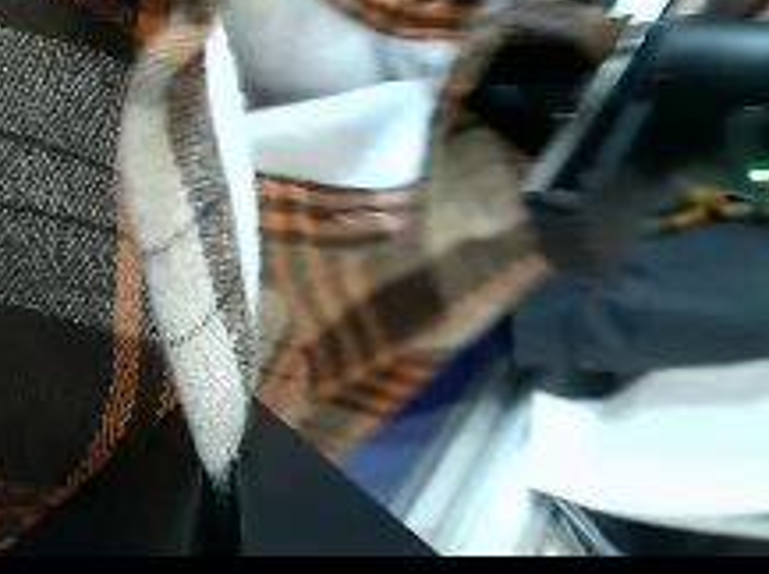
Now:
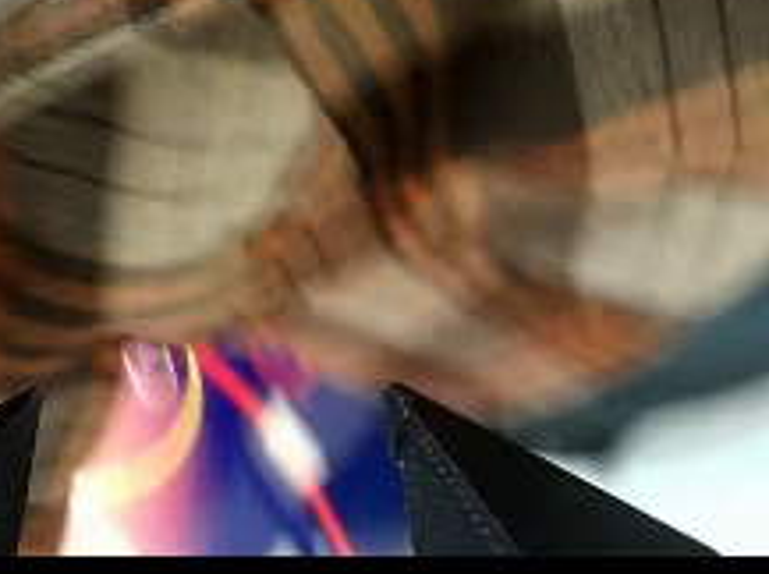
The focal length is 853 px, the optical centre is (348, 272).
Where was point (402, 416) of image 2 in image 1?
on the gripper
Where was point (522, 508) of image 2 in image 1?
on the gripper
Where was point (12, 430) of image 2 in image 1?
on the gripper
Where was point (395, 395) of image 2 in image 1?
on the gripper
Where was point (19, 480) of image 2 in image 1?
on the gripper
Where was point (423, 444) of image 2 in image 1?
on the gripper
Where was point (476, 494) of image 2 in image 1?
on the gripper
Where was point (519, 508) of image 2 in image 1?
on the gripper
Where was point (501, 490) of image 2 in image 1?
on the gripper
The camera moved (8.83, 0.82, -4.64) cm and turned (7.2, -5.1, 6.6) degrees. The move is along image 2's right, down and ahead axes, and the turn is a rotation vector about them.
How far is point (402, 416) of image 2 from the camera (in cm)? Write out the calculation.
In image 1: it moves with the camera, so can't triangulate
Depth by eye: about 15.2 cm
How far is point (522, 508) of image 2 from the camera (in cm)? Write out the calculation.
In image 1: it moves with the camera, so can't triangulate
Depth by eye: about 11.2 cm
